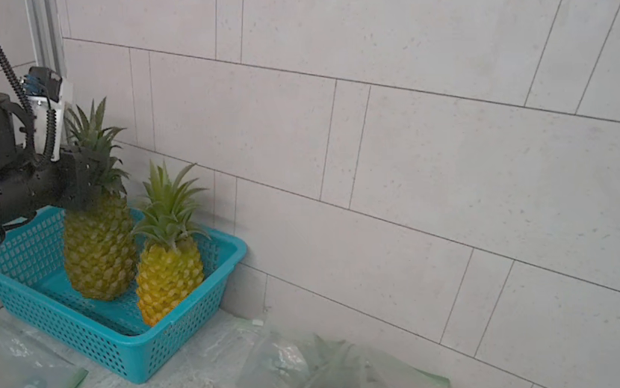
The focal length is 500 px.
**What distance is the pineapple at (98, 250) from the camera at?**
0.638 m

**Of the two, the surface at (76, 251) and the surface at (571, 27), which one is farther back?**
the surface at (76, 251)

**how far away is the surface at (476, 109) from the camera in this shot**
0.536 m

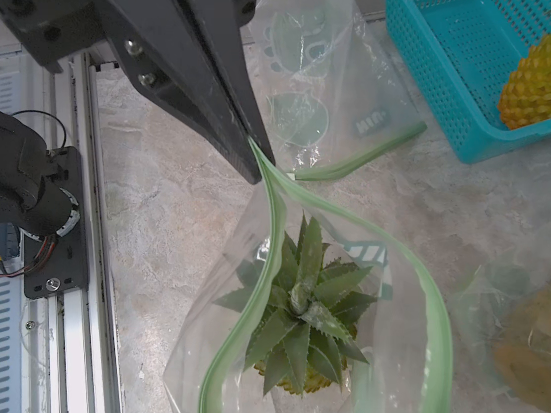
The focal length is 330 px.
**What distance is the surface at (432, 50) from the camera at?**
0.448 m

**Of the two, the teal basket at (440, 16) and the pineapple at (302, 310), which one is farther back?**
the teal basket

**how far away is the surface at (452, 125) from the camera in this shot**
0.474 m

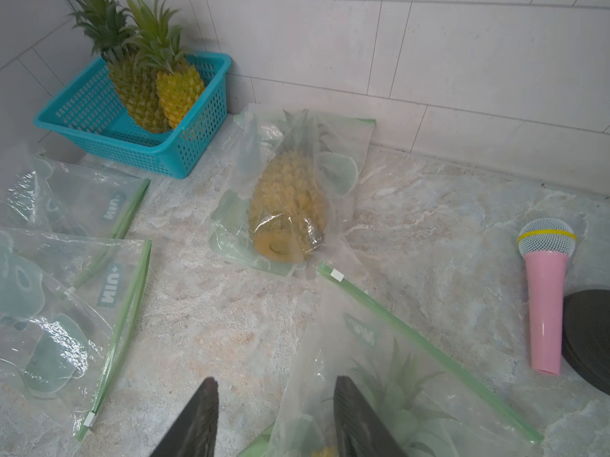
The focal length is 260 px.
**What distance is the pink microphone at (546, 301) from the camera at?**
0.331 m

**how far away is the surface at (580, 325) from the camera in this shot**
0.328 m

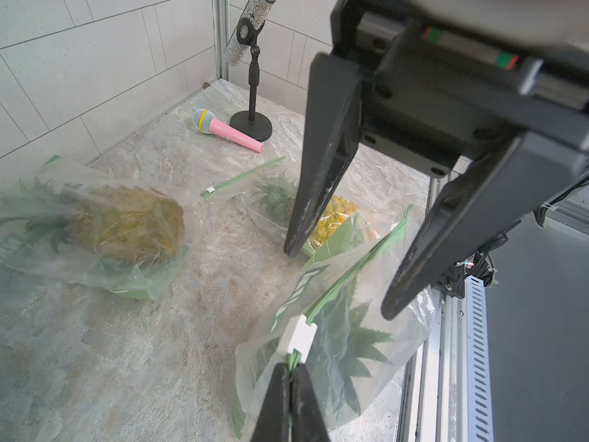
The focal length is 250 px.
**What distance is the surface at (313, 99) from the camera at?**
0.111 m

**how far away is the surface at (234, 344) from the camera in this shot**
0.364 m

